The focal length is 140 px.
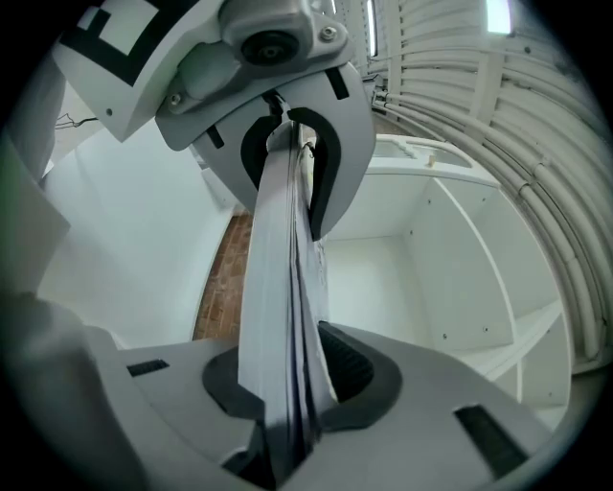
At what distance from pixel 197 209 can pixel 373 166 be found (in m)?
0.685

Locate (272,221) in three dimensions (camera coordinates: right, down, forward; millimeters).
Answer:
(-15, -13, 65)

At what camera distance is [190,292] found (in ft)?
1.505

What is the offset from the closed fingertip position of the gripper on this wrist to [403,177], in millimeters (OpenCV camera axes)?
(243, -224, 183)

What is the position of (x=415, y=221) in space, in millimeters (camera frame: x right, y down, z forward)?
(335, -85, 378)

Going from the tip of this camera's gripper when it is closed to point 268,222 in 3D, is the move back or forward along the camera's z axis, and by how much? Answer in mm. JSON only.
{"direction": "back", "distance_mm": 41}

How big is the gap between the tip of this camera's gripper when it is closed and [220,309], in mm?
556

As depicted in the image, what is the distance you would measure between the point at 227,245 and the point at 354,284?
624 millimetres

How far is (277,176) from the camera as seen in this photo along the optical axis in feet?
0.237

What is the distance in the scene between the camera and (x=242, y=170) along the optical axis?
0.072m

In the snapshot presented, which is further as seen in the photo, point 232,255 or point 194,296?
point 232,255

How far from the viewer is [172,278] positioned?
0.405 m

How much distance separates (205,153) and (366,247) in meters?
0.489

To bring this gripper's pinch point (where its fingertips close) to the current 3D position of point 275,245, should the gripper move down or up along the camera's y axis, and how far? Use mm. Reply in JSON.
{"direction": "up", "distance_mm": 54}

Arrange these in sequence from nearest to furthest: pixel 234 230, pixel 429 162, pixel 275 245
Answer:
pixel 275 245, pixel 429 162, pixel 234 230

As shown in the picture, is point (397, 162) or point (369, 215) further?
point (369, 215)

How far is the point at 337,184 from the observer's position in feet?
0.262

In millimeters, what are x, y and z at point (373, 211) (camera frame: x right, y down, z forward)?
(192, -107, 385)

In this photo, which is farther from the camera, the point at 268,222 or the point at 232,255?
the point at 232,255

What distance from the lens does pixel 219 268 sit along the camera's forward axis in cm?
61.8

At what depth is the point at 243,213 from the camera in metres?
0.813

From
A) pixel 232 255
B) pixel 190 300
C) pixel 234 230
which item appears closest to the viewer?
pixel 190 300

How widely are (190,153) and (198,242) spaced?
40.0cm

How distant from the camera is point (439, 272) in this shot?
0.934ft

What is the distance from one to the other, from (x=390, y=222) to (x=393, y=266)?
0.138 meters

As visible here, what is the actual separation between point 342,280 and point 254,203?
1.274 feet

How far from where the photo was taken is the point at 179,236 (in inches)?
17.70
